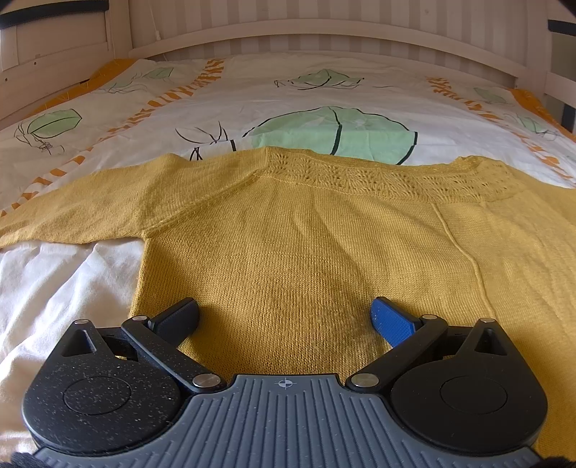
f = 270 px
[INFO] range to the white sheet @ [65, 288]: 0.122 m.
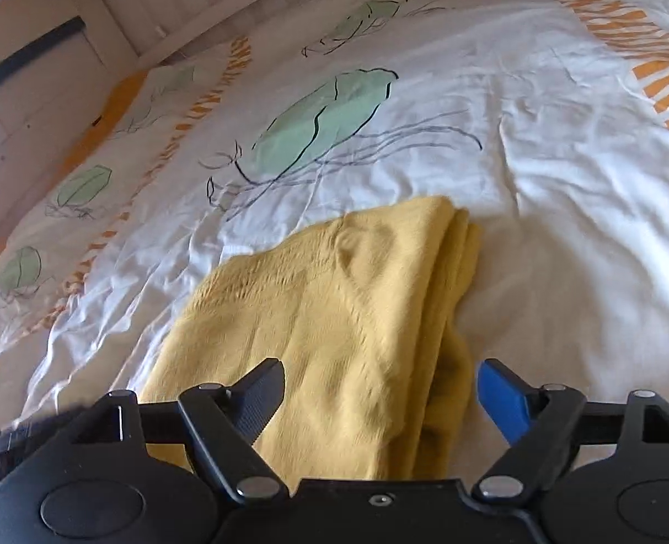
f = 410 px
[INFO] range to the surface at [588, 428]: 0.075 m.
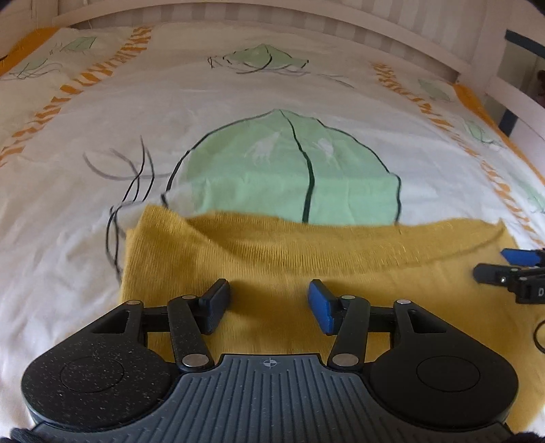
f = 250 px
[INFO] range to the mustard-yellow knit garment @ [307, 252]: 0.154 m.
